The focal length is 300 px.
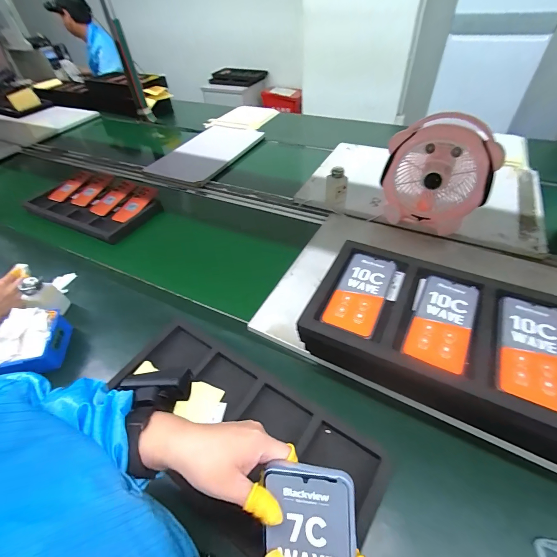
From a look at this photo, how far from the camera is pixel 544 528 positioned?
1.316 feet

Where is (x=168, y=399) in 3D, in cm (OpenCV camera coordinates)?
(-11.3, 12.5, 30.7)

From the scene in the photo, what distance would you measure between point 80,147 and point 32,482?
1688mm

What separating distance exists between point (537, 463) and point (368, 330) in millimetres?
321

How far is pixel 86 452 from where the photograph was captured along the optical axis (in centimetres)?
22.1

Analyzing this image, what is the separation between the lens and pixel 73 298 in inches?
29.87

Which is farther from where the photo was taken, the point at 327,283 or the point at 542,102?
the point at 542,102

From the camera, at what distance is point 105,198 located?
41.08 inches

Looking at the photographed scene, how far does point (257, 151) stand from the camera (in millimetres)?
1306

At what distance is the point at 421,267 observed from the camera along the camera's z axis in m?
0.511

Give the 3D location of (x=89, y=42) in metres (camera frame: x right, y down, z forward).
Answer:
(-1.177, -1.473, 1.859)

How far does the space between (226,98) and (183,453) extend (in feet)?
9.141

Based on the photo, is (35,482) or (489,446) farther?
(489,446)

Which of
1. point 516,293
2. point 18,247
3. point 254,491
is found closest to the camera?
point 254,491

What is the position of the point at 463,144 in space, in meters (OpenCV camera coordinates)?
(0.418, -0.303, 0.672)

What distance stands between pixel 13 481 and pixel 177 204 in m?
0.975

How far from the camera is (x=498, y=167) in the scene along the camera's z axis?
0.678 m

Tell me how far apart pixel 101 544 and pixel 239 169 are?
4.046ft

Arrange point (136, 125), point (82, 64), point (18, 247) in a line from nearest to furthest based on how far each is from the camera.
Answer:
1. point (18, 247)
2. point (136, 125)
3. point (82, 64)

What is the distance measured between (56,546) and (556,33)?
2494 millimetres

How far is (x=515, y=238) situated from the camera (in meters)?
0.760

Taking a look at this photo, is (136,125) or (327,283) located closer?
(327,283)

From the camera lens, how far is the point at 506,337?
415mm
